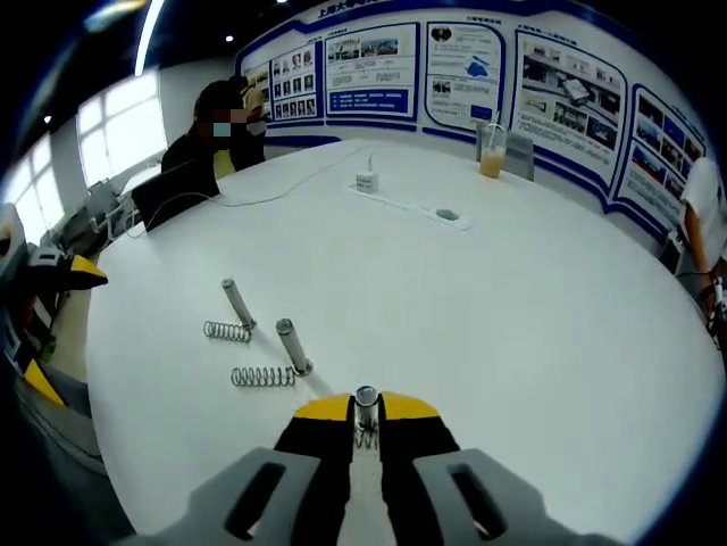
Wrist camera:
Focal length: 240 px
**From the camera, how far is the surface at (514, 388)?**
16.1 centimeters

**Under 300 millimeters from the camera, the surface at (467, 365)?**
Yep

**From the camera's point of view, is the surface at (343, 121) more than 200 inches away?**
Nope

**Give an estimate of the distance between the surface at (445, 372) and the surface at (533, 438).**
10.0 centimeters

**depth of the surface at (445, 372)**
17.9 centimeters

